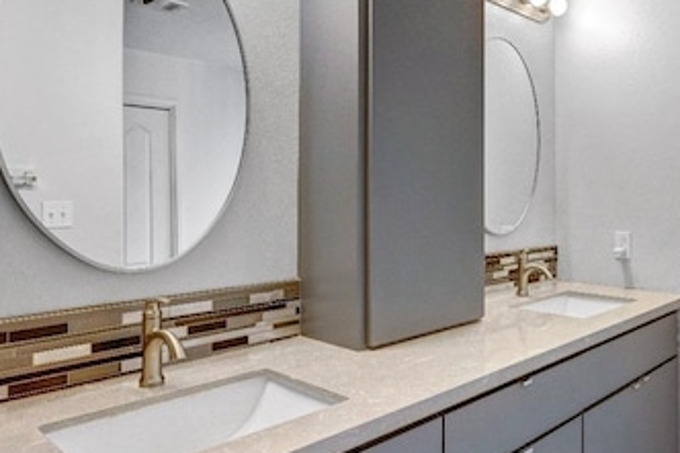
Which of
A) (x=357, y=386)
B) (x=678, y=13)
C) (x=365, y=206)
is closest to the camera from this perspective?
(x=357, y=386)

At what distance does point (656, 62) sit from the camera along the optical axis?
2.34 m

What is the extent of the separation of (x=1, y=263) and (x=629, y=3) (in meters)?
2.38

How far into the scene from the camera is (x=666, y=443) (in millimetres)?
2211

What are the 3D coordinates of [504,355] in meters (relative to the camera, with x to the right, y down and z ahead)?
(0.42, 0.33, 1.55)

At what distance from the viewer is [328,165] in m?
1.73

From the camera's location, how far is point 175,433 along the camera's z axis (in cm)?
142

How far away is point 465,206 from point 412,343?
0.45 meters

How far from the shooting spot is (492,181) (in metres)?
2.45

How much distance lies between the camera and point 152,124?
158 cm

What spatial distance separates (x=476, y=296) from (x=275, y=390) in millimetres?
733

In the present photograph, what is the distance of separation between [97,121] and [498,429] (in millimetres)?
1149

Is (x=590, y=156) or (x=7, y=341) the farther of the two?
(x=590, y=156)

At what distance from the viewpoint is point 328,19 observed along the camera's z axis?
171 centimetres

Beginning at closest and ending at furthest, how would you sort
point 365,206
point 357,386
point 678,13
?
point 357,386
point 365,206
point 678,13

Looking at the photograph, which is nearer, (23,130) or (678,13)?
(23,130)

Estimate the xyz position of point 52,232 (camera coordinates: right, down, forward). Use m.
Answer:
(-0.59, 0.01, 1.45)

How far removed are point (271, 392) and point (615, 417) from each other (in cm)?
111

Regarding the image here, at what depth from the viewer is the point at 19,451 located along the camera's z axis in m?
1.15

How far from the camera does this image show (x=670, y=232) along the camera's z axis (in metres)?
2.32

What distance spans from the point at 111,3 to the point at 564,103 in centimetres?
194

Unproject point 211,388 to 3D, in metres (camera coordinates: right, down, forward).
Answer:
(-0.27, 0.35, 1.47)

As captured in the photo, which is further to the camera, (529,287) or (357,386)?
(529,287)
